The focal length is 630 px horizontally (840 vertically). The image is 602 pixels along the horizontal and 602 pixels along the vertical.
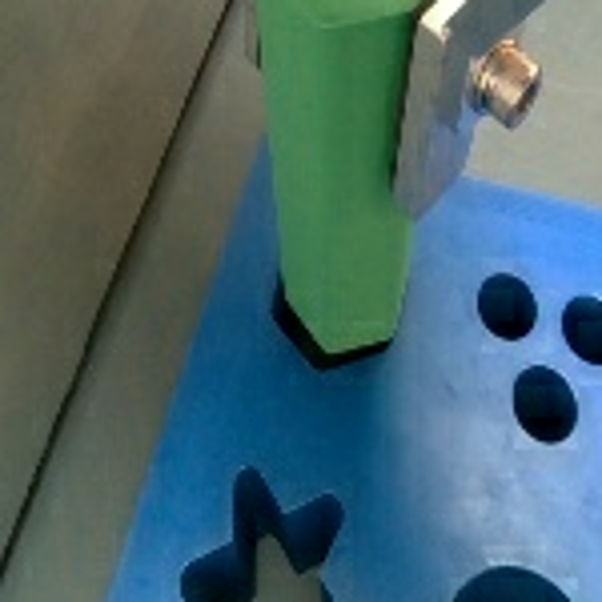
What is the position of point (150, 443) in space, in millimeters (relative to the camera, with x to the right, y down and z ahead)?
(-57, 40, 245)

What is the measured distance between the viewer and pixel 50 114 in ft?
0.843

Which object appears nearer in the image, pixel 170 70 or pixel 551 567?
pixel 551 567

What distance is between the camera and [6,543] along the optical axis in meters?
0.227

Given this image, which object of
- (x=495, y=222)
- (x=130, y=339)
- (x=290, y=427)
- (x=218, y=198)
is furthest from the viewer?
(x=218, y=198)

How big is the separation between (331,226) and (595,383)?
0.319ft

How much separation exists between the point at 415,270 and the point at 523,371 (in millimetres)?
41

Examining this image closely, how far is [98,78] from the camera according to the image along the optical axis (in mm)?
275

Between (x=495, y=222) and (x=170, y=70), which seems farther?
(x=170, y=70)

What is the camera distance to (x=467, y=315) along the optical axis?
0.658 feet

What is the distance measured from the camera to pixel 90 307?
0.855 ft

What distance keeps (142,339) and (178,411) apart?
0.075 meters

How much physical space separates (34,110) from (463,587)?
20.7 cm

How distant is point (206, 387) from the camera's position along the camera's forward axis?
198mm

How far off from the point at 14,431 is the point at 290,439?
0.111 metres

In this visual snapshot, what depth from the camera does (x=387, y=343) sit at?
0.643 ft

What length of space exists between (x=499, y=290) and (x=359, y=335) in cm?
5.7

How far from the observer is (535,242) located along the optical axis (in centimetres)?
21.0

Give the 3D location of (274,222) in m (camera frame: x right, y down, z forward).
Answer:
(-0.009, -0.021, 0.221)

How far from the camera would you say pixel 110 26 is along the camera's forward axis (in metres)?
0.282

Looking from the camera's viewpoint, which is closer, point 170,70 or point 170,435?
point 170,435

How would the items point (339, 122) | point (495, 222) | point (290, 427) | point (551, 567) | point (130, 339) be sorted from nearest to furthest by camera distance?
point (339, 122), point (551, 567), point (290, 427), point (495, 222), point (130, 339)

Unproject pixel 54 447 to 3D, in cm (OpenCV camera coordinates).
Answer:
(-9.5, 4.2, 24.7)
